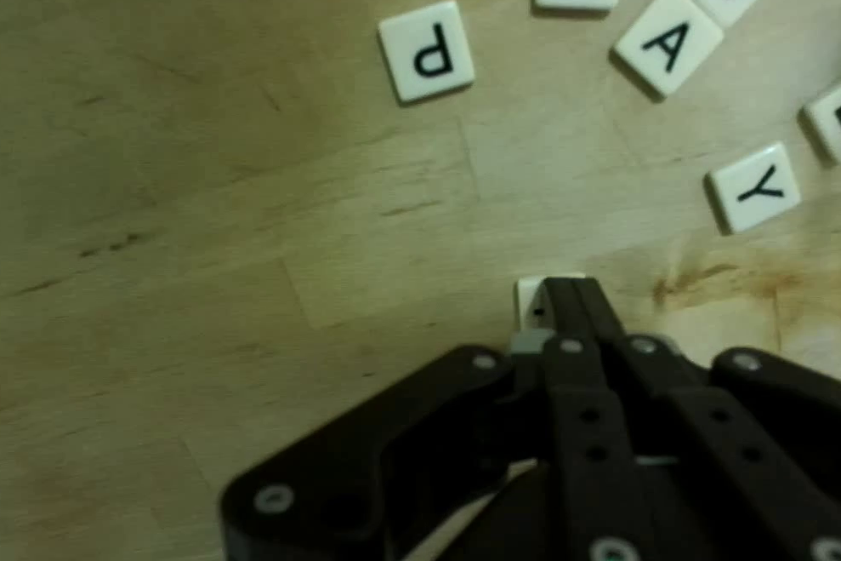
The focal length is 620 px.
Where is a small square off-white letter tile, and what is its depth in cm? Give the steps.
Location: (758, 193)
Endpoints: (720, 204), (792, 172)
Span in the image = sqrt((792 - 720)**2 + (204 - 172)**2) = 79 px
Physical span ~ 1.9 cm
Distance = focal length * physical span / span in the image = 620 * 1.9 / 79 = 14.9 cm
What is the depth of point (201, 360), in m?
0.18
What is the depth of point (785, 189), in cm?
16.0
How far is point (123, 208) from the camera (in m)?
0.16
